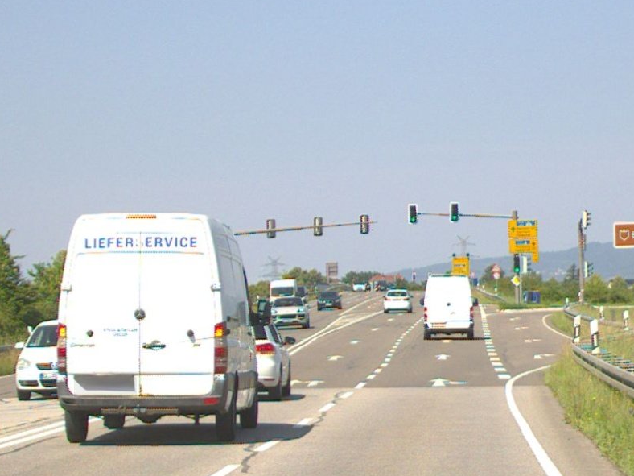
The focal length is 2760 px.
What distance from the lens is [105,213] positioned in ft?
101

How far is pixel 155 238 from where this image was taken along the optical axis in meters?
30.6

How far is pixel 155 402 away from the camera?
30.5 metres

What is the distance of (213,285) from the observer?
3055cm

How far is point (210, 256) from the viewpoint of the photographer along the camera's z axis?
3061 centimetres
